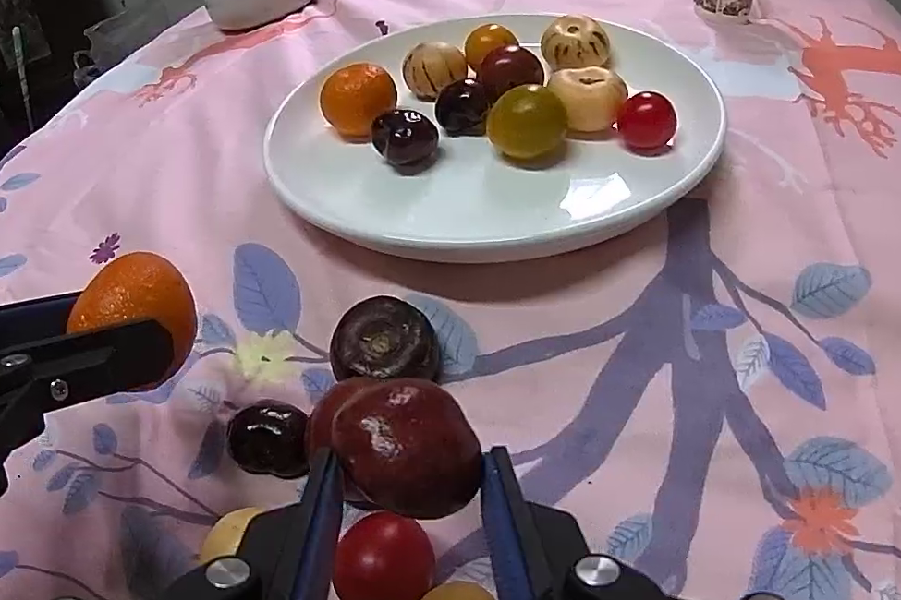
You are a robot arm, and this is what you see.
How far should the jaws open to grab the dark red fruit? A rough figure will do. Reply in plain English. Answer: The dark red fruit is approximately 0.03 m in width.
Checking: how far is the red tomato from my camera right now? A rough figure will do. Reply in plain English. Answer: The camera is separated from the red tomato by 0.15 m.
